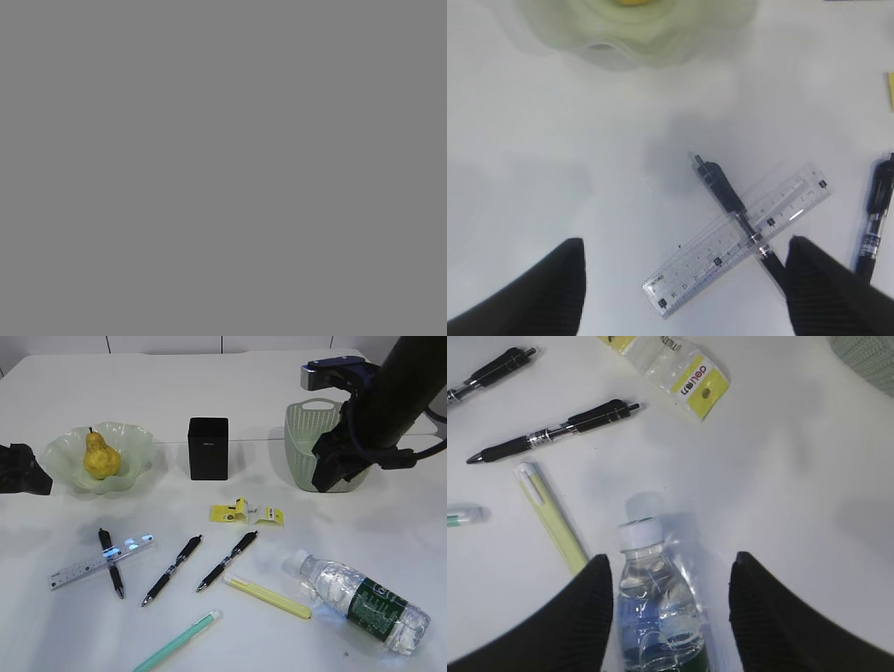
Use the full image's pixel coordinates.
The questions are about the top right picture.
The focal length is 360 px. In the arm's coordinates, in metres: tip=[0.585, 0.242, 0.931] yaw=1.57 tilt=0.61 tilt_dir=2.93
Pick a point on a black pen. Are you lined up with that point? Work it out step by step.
Black pen: at (727, 195)
Spot straight below the gripper: (653, 255)
Gap right in the image ≈ 0.057 m
Gap up in the image ≈ 0.045 m
Image right, in the arm's axes = (cos(yaw), sin(yaw)) = (cos(1.57), sin(1.57)) = (0.001, 1.000)
Image up, in the arm's axes = (-sin(yaw), cos(yaw)) = (-1.000, 0.001)
Move = gap right × image right + gap up × image up = 0.057 × (0.001, 1.000) + 0.045 × (-1.000, 0.001) = (-0.045, 0.057) m
New position = tip + move = (0.585, 0.242) + (-0.045, 0.057) = (0.540, 0.299) m
Distance to move = √((-0.045)² + 0.057²) = 0.073 m
Lined up (within 0.02 m)? 0.073 ≥ 0.02, so no
